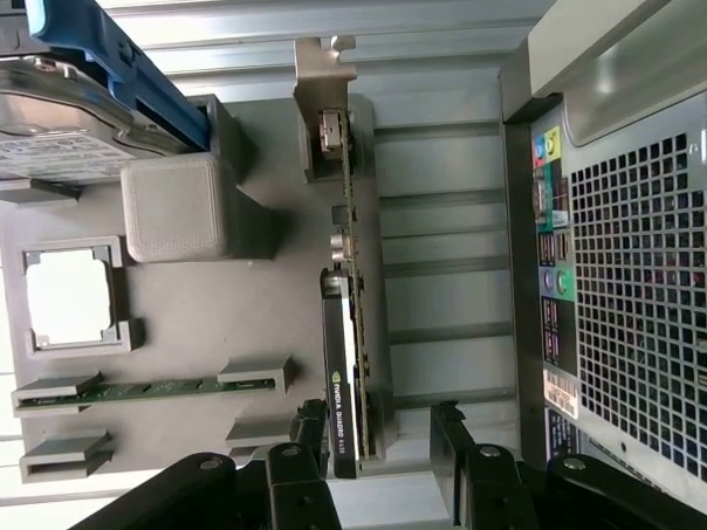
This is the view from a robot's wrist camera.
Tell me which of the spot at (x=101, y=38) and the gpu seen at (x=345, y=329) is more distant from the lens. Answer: the gpu seen at (x=345, y=329)
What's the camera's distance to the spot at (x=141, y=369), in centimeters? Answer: 26.7 cm
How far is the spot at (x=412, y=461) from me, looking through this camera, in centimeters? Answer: 27.5 cm
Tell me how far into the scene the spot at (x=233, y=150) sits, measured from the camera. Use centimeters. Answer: 24.9 cm
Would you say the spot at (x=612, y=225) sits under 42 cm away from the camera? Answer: yes
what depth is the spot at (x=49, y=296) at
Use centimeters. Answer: 25.1 cm
